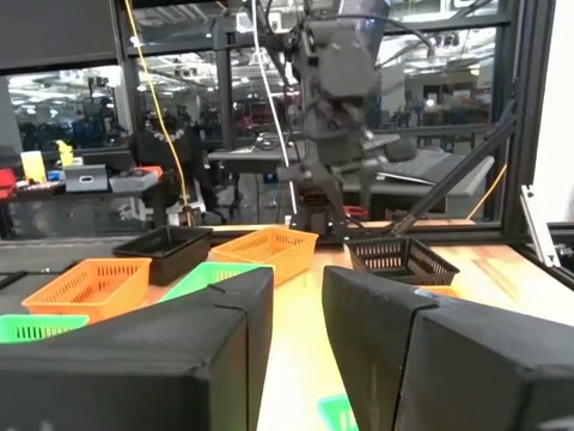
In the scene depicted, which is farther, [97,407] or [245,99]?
[245,99]

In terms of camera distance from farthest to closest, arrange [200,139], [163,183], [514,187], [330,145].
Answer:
[200,139], [163,183], [514,187], [330,145]

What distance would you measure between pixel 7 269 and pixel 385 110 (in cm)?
311.4

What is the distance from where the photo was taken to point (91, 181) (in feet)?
6.120

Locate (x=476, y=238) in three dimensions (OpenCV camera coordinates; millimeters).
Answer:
(367, 46, 774)

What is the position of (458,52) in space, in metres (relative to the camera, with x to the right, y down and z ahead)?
(1.323, -1.265, 3.071)

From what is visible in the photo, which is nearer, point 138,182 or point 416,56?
point 138,182

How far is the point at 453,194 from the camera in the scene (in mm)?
934

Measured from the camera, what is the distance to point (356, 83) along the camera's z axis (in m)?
0.457

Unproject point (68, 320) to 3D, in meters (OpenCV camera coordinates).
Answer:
(-0.247, 0.119, 0.420)

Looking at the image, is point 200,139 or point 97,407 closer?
point 97,407

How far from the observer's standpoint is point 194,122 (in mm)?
3036

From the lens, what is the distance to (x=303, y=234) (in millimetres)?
722

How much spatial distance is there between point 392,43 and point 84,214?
291.7 centimetres

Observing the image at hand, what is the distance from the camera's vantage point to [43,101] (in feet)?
9.241

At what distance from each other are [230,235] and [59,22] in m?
2.715

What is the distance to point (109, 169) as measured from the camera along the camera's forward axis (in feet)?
6.523

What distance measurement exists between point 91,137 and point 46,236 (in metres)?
1.112

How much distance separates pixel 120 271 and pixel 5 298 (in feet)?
7.290

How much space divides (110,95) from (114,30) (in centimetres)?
45.2

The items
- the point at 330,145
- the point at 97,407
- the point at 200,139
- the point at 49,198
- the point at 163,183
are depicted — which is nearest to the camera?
the point at 97,407

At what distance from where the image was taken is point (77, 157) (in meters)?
2.045

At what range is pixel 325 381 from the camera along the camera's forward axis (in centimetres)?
40.9
